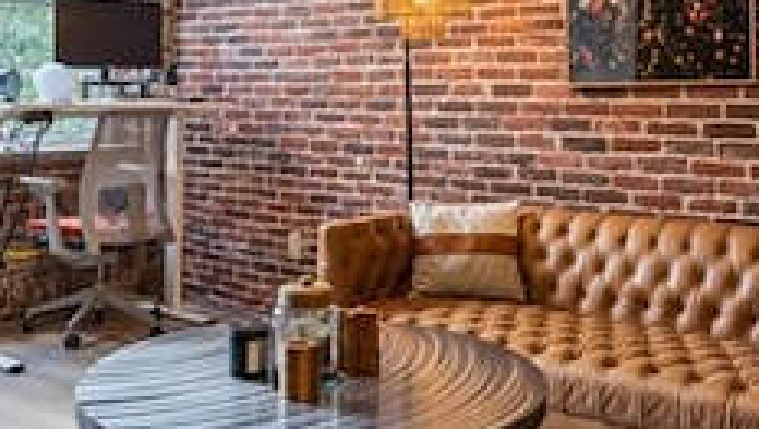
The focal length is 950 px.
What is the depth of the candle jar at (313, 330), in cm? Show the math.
Edges: (304, 281), (300, 401)
Physical span ≈ 28.2 cm
Span in the image = sqrt((304 - 300)^2 + (401 - 281)^2) = 120 px
Distance = focal length * physical span / span in the image = 950 * 28.2 / 120 = 223.2 cm
